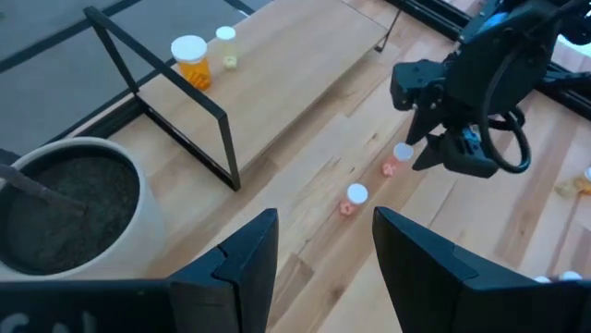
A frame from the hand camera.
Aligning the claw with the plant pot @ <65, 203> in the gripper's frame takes 21.5 cm to the left and 6.1 cm down.
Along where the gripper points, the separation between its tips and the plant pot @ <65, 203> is 13.6 cm.
